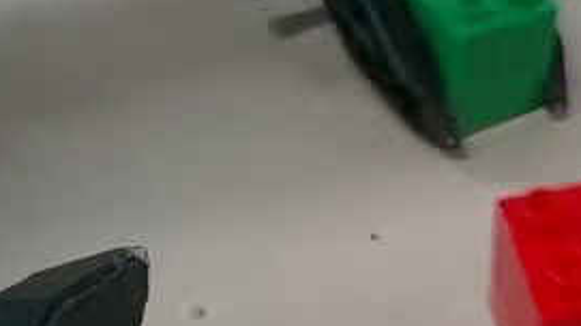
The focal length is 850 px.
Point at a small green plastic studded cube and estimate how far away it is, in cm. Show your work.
Position in the image: (483, 9)
Edges: (437, 52), (554, 5)
Apparent size = √((554 − 437)² + (52 − 5)²) = 126 px
Actual size ≈ 3.2 cm
Depth = focal length × actual size ÷ apparent size = 850 × 3.2 ÷ 126 = 21.6 cm
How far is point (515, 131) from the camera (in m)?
0.235
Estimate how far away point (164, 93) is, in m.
0.255
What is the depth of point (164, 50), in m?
0.270
